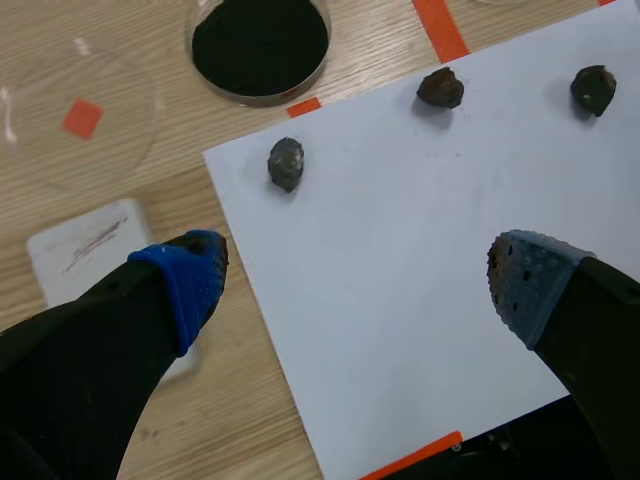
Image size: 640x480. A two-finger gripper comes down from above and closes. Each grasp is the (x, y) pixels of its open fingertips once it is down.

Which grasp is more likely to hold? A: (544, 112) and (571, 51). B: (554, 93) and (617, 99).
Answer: B

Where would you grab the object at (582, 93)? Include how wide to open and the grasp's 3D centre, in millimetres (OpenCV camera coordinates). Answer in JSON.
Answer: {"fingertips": [[554, 94], [617, 98]], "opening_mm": 39, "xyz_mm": [161, -93, 239]}

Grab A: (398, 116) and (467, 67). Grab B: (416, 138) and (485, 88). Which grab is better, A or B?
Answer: A

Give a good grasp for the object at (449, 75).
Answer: [[404, 77], [472, 117]]

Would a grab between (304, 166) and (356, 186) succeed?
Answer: No

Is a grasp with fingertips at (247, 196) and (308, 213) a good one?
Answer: No

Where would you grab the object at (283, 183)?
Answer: [[253, 157], [321, 176]]

